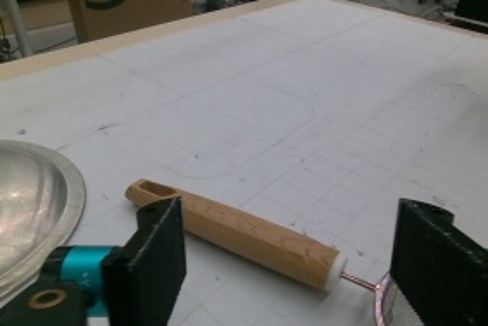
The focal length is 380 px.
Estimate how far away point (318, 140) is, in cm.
27.6
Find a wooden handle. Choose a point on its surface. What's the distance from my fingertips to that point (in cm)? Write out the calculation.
Where the fingertips would meet: at (285, 231), depth ≈ 11.4 cm
Wooden handle: at (257, 238), depth ≈ 17.3 cm
Forward = object depth − fingertip depth = 17.3 − 11.4 = 5.9 cm
Right of the fingertips ≈ -0.8 cm
Down from the fingertips ≈ 0.7 cm
Distance = √(forward² + right² + down²) = √(5.9² + (-0.8)² + 0.7²) = 6.0 cm
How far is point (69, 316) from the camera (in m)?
0.064
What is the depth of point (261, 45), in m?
0.420
